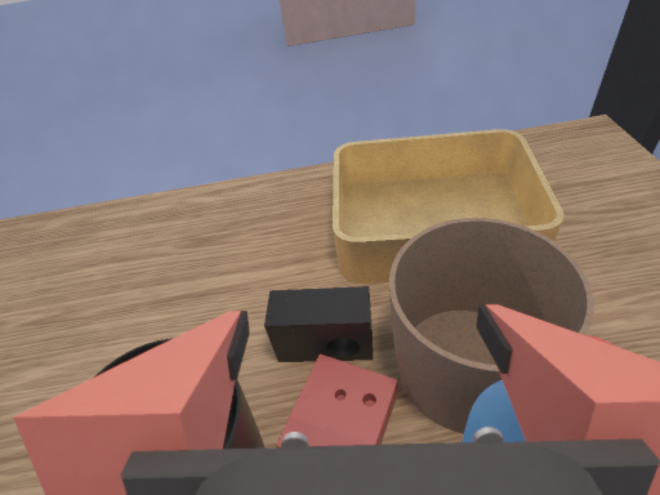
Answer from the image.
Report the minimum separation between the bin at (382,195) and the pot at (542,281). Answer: approx. 3 centimeters
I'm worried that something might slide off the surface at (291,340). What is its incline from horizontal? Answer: approx. 90°
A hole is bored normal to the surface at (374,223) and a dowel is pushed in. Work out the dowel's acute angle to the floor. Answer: approx. 90°
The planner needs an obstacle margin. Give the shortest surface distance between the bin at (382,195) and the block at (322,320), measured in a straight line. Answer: approx. 5 centimeters
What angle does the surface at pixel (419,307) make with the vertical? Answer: approx. 4°
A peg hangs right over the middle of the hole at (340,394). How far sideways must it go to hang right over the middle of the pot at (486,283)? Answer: approx. 10 centimeters
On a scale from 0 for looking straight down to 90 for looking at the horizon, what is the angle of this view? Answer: approx. 44°
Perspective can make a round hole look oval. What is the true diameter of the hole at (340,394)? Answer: approx. 1 centimeter
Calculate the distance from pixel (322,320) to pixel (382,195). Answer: approx. 22 centimeters
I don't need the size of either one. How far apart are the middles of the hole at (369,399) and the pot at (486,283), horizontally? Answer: approx. 9 centimeters
